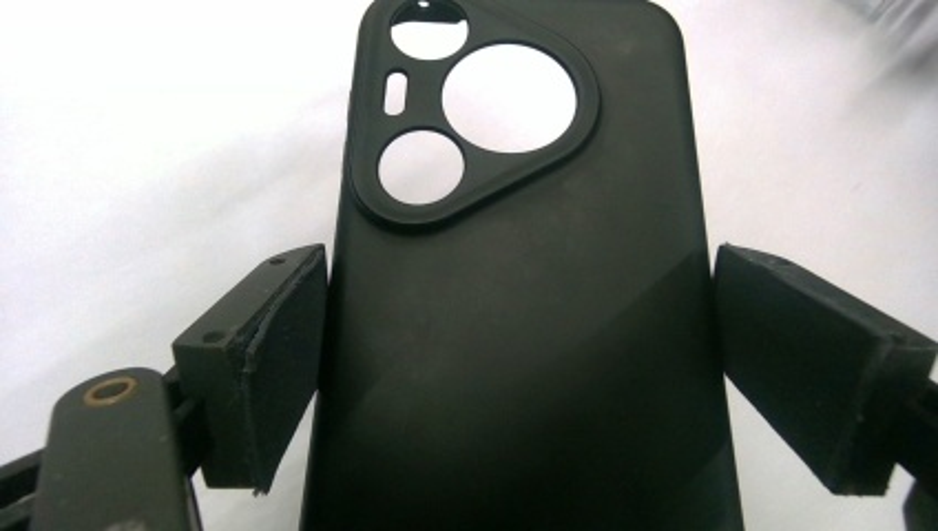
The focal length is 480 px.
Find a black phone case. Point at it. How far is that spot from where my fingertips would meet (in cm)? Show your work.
Where the fingertips would meet: pixel (512, 274), depth ≈ 11.2 cm
Black phone case: pixel (523, 403), depth ≈ 7.9 cm
Forward = object depth - fingertip depth = 7.9 - 11.2 = -3.3 cm
Right of the fingertips ≈ -0.1 cm
Down from the fingertips ≈ 2.1 cm
Total distance = √(forward² + right² + down²) = √((-3.3)² + (-0.1)² + 2.1²) = 3.9 cm
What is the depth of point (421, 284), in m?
0.085
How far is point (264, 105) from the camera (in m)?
0.197
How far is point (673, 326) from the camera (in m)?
0.083
